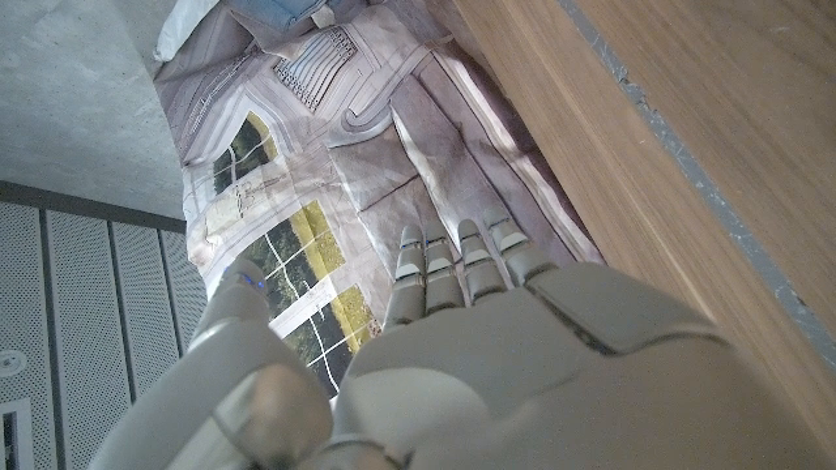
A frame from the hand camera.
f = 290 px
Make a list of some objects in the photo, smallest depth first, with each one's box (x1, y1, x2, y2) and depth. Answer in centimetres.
1. printed fabric sheet: [157, 5, 602, 397]; 68.8 cm
2. white cloth: [154, 0, 219, 63]; 82.0 cm

